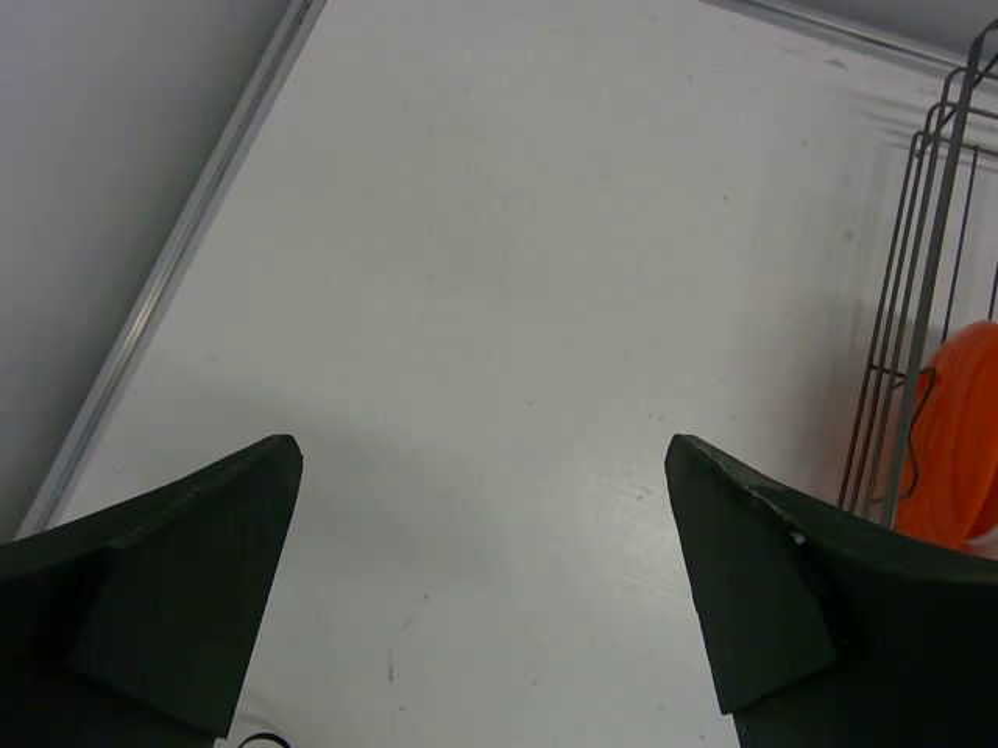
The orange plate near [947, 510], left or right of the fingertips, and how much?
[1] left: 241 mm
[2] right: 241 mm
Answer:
[2]
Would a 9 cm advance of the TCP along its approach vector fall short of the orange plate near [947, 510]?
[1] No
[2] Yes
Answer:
[1]
